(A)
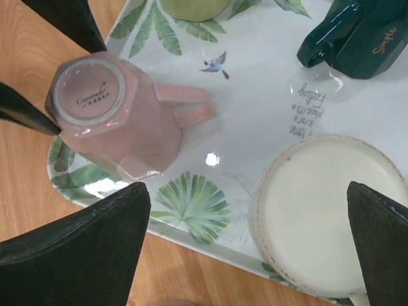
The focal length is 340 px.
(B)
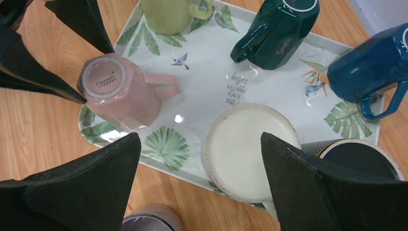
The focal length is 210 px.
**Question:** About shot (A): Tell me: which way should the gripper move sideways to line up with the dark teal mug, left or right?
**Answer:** right

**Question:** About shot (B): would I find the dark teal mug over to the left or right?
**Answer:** right

